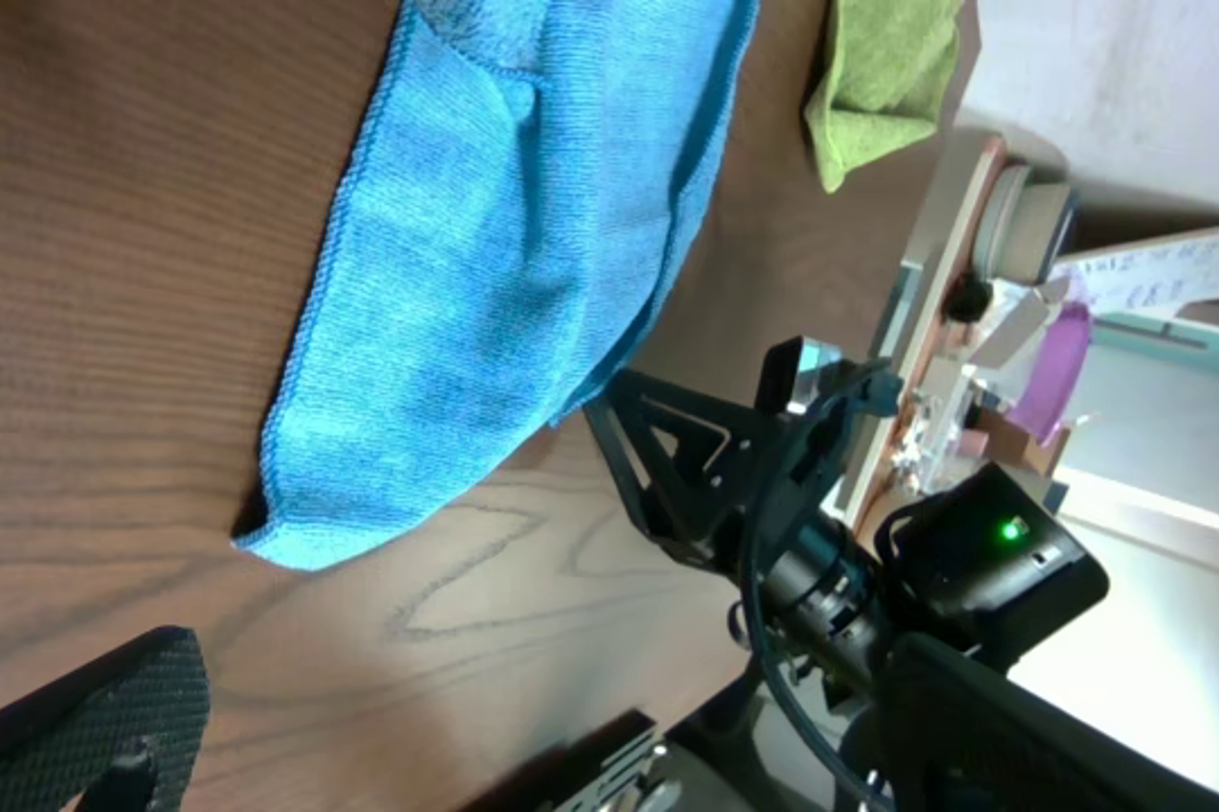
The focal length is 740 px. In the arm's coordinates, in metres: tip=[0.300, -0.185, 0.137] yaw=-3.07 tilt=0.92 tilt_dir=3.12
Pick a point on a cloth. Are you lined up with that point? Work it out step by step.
Cloth: at (520, 204)
Going straight down, the gripper lands at: (29, 352)
Error right in the image ~ 0.170 m
Error up in the image ~ 0.003 m
Image right, in the arm's axes = (cos(yaw), sin(yaw)) = (cos(-3.07), sin(-3.07)) = (-0.997, -0.072)
Image up, in the arm's axes = (-sin(yaw), cos(yaw)) = (0.072, -0.997)
Move = error right * image right + error up * image up = 0.170 * (-0.997, -0.072) + 0.003 * (0.072, -0.997) = (-0.169, -0.015) m
New position = tip + move = (0.300, -0.185) + (-0.169, -0.015) = (0.131, -0.200) m
Distance to move = sqrt((-0.169)**2 + (-0.015)**2) = 0.170 m
Lined up (within 0.02 m)? 0.170 >= 0.02, so no
